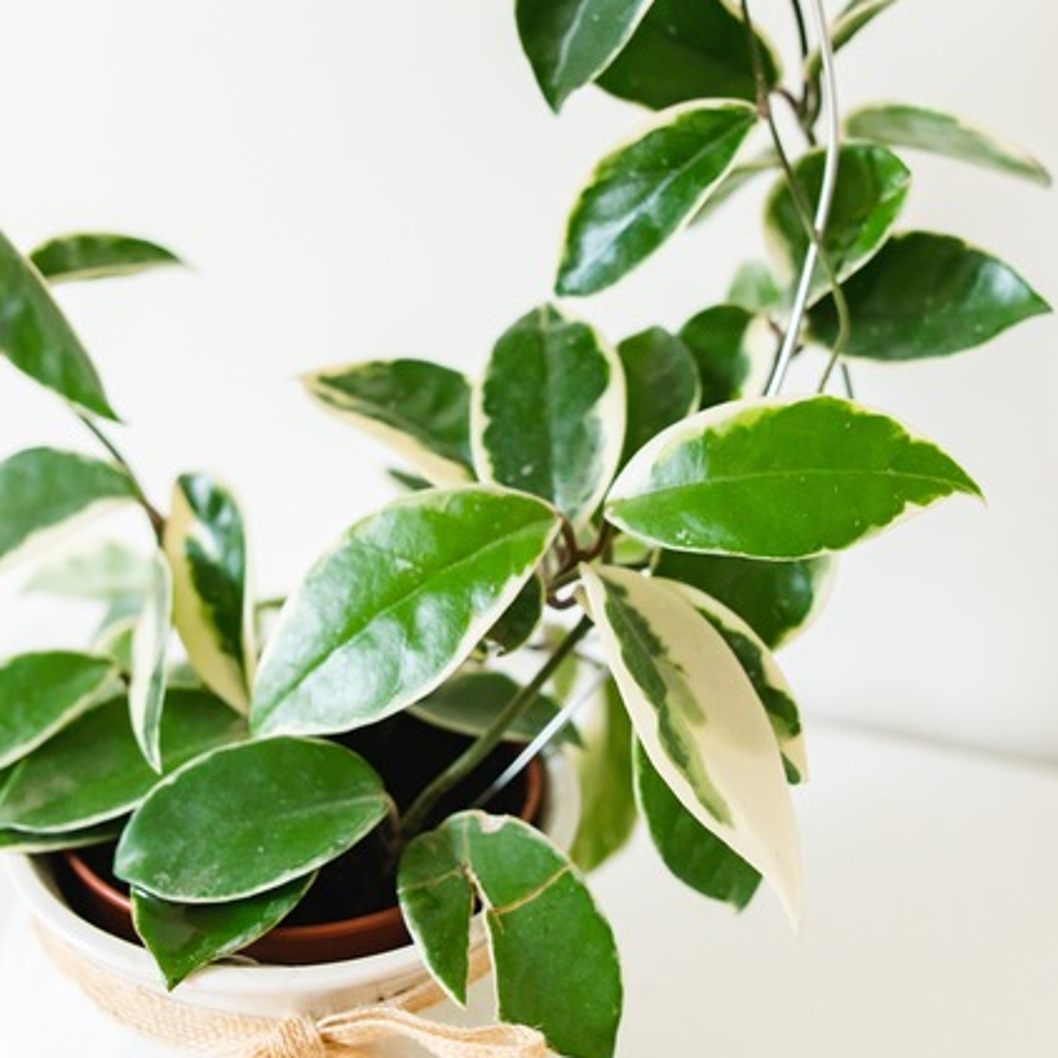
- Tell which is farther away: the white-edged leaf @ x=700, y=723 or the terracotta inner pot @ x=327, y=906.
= terracotta inner pot
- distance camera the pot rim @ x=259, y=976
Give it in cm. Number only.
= 56.9
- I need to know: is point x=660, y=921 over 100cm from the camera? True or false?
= False.
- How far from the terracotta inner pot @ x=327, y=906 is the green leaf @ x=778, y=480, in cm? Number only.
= 19.0
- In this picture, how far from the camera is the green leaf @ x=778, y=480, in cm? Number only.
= 50.7
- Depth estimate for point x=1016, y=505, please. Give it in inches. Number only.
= 30.8
